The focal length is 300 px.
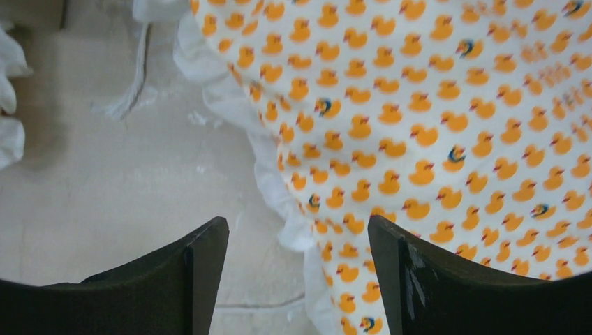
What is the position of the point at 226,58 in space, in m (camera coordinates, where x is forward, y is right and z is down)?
(0.228, -0.057, -0.086)

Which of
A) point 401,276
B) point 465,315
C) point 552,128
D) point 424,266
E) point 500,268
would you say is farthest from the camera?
point 500,268

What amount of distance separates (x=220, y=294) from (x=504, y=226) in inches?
12.63

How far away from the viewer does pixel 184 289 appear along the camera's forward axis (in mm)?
95

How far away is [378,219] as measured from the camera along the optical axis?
0.141m

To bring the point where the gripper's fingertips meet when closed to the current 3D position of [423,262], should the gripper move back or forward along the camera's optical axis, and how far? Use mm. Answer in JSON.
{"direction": "back", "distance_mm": 62}

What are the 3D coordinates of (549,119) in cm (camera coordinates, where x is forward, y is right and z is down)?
(19.7, 16.3, -3.4)

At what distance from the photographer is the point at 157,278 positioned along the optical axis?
78mm

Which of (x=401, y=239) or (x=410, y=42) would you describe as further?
(x=410, y=42)

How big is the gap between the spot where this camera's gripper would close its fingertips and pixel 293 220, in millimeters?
121

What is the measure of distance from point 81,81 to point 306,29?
1.088ft

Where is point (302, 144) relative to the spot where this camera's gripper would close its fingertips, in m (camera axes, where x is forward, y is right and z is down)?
(0.076, 0.003, -0.046)

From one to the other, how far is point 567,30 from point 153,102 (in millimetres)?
418

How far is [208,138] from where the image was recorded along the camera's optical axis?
0.377 m

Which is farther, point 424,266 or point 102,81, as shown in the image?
point 102,81

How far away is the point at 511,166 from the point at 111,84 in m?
0.434

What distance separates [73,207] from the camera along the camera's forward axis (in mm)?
385

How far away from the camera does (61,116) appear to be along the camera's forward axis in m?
0.383

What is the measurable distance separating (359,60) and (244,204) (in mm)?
234

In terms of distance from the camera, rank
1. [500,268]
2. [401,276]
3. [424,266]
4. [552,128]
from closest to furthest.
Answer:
[424,266] → [401,276] → [552,128] → [500,268]

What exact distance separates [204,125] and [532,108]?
0.328 m

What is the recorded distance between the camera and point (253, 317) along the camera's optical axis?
380 mm

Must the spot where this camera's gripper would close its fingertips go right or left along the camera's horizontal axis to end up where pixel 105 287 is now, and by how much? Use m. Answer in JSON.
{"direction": "left", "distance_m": 0.036}

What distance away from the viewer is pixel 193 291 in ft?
0.334

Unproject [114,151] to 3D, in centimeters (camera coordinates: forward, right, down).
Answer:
(38.2, -23.8, -2.6)

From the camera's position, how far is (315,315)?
0.272 meters

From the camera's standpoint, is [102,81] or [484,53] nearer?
[484,53]
